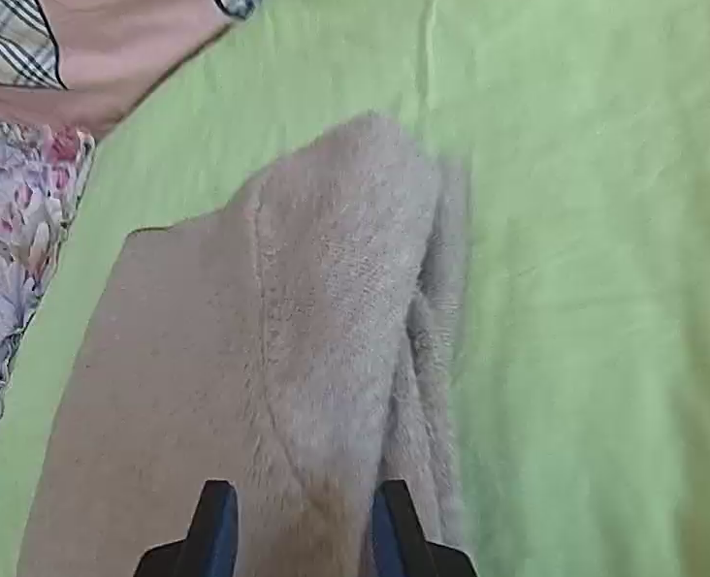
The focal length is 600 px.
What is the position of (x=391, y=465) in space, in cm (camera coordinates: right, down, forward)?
(1.0, 4.6, 15.0)

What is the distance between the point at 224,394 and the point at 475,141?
0.501 ft

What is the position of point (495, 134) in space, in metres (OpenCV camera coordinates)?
(0.061, -0.067, 0.247)

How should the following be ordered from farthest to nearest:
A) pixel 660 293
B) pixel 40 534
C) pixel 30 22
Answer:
pixel 30 22, pixel 40 534, pixel 660 293

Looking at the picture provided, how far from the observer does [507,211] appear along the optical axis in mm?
223

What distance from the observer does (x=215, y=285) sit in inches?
9.14

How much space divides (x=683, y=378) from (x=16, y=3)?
636mm

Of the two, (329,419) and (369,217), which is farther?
(369,217)

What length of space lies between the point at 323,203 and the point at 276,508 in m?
0.10

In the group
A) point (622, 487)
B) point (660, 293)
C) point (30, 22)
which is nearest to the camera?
point (622, 487)

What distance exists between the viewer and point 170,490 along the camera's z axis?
0.582 feet

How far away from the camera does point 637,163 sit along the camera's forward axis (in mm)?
196

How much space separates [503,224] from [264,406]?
0.12 metres

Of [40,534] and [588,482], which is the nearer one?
[588,482]

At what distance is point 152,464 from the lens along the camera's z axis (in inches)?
7.63

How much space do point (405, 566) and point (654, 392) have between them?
10.4 centimetres

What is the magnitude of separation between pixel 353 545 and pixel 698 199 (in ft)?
0.51

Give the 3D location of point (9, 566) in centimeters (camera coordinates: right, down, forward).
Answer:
(-25.5, 20.4, 35.3)

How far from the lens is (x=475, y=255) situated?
0.22 metres

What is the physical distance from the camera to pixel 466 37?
11.14 inches

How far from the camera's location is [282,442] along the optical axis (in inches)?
5.98

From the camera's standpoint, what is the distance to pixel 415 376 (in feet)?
0.56

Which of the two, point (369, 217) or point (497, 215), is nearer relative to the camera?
point (369, 217)
